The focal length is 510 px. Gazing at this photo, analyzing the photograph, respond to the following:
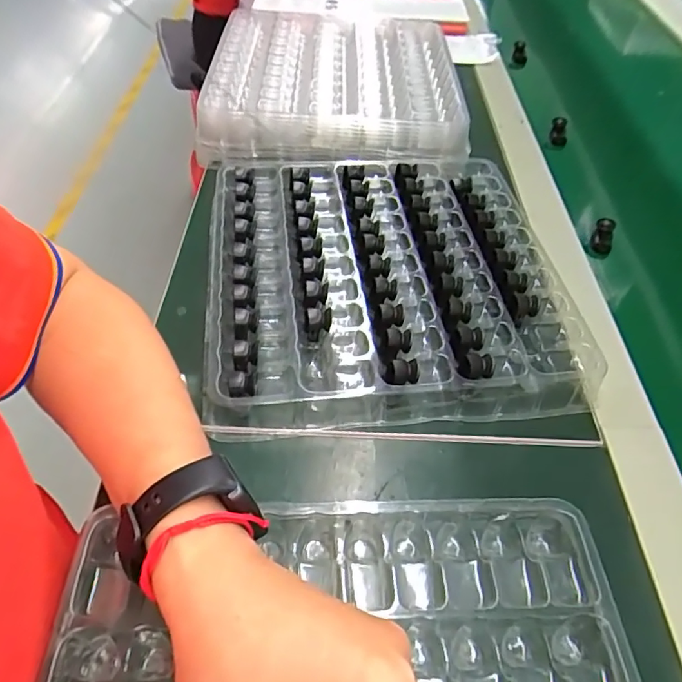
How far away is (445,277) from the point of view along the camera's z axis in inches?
14.58

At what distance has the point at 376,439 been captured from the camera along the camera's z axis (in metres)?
0.32

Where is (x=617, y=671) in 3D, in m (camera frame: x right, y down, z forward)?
(0.120, 0.143, 0.221)

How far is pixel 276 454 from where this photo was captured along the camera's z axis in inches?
12.27

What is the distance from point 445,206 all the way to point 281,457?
257 millimetres

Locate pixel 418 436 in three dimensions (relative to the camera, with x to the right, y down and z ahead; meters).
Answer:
(0.049, 0.060, 0.321)

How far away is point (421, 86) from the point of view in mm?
529

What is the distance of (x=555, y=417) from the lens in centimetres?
33.4

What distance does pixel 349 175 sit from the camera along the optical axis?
44.6 centimetres

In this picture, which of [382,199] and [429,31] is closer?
[382,199]

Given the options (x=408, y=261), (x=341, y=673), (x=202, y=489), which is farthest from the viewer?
(x=408, y=261)

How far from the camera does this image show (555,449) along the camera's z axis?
318 millimetres

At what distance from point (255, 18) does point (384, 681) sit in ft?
2.24

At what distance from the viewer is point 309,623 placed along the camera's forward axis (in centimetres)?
17.2

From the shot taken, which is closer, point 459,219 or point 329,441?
point 329,441

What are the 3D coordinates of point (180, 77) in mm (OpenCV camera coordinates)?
(-440, -726, 1404)

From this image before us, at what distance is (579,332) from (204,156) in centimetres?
37.4

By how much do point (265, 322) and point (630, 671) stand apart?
10.61 inches

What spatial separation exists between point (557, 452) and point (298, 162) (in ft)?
1.07

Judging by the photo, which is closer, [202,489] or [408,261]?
[202,489]

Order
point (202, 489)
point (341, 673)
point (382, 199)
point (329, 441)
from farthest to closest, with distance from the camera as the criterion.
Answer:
point (382, 199) > point (329, 441) > point (202, 489) > point (341, 673)

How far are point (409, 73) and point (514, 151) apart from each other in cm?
13.9

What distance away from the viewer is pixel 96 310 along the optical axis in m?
0.28
